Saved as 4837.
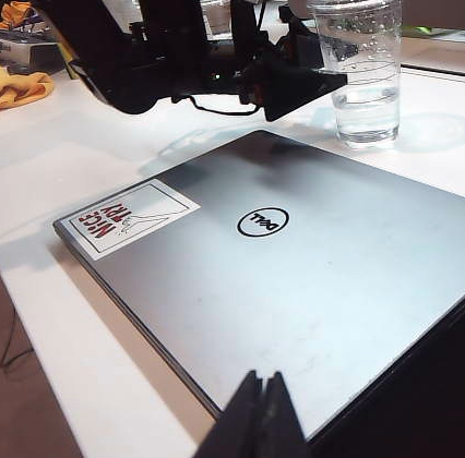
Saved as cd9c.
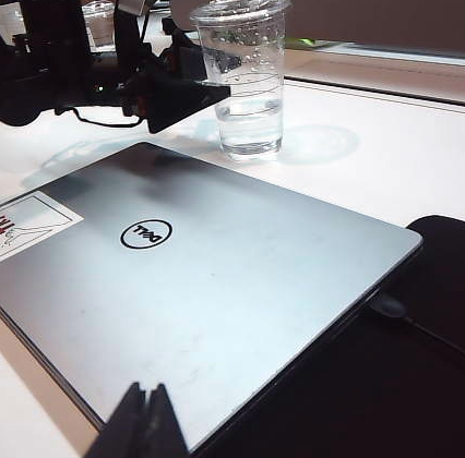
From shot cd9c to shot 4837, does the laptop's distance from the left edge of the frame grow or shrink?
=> Grow.
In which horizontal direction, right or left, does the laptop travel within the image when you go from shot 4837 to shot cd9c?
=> Left.
